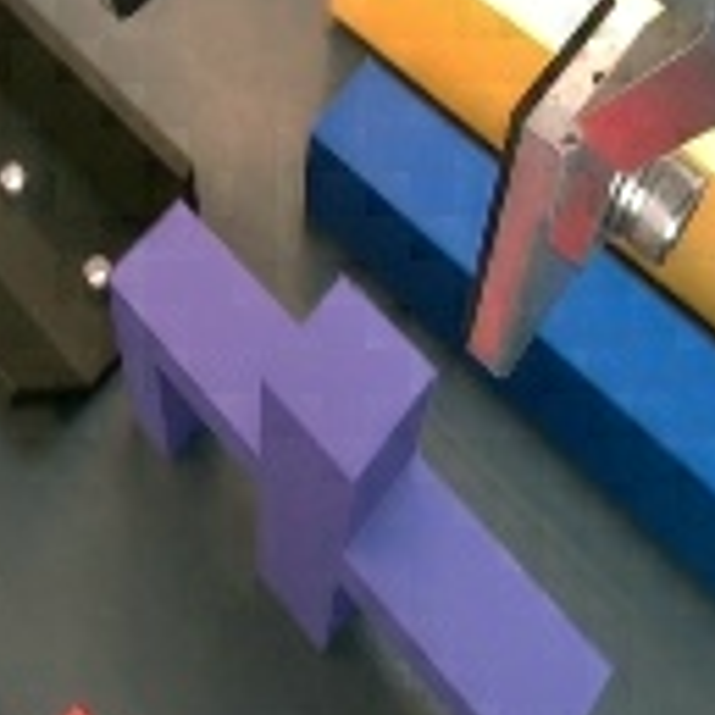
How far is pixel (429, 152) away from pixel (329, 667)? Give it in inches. ~5.5 in
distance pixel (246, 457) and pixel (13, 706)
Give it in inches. Somewhere around 3.9 in.
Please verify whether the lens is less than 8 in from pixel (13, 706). No.
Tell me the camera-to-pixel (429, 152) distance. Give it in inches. Roughly 12.6 in.
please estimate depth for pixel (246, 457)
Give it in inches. About 9.5 in from the camera.
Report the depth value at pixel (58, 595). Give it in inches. 10.9 in or so.
